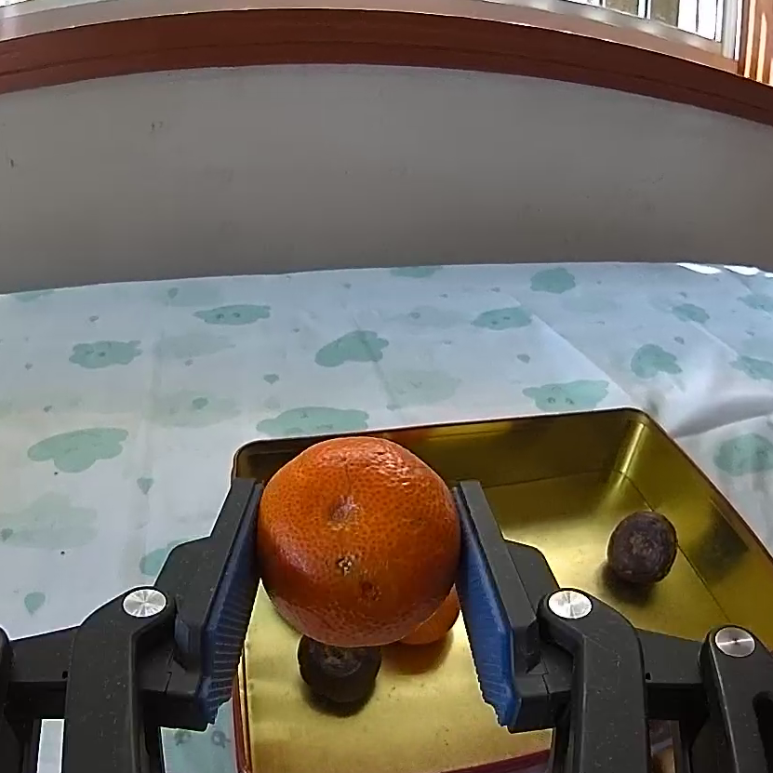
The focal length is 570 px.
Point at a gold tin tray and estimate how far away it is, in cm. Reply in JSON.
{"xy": [561, 477], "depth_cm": 32.6}
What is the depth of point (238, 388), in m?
0.411
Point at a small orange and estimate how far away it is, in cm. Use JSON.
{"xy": [359, 527], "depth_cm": 9.6}
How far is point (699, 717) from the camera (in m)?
0.060
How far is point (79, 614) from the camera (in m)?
0.229
